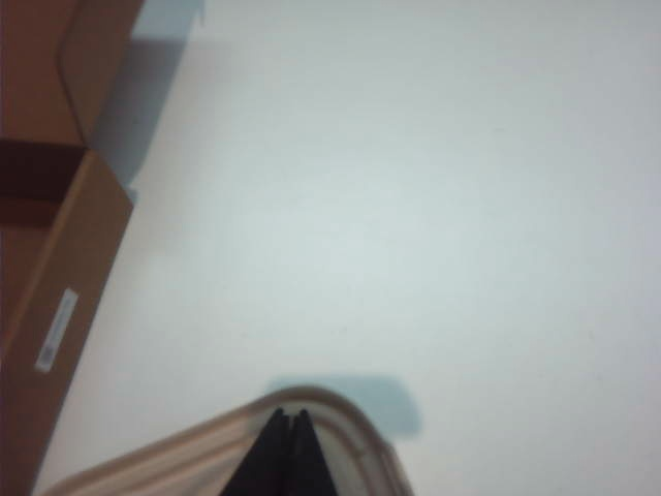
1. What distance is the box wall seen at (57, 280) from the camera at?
248 mm.
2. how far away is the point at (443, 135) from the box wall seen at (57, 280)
264 mm.
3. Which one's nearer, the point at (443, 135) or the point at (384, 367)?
The point at (384, 367).
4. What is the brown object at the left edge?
An open cardboard box
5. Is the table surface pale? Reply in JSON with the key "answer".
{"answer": "yes"}
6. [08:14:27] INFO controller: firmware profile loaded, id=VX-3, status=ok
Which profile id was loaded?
VX-3
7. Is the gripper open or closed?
The gripper looks closed or nearly closed.
